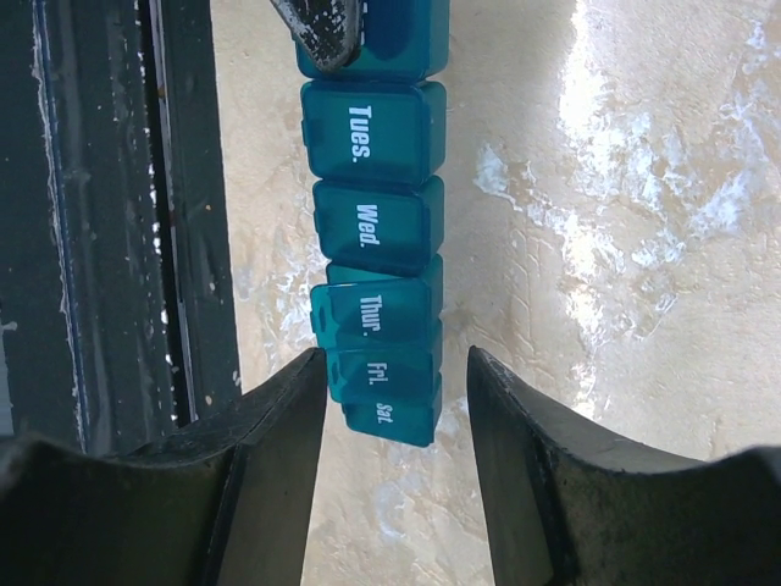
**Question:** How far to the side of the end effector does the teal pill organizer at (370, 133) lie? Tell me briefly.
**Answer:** Roughly 0.7 centimetres left for the teal pill organizer at (370, 133).

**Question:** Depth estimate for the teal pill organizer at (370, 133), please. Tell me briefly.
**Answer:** Depth: 13.6 centimetres.

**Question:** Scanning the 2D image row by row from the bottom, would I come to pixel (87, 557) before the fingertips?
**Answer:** Yes.

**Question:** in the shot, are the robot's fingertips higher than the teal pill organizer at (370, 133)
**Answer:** No.

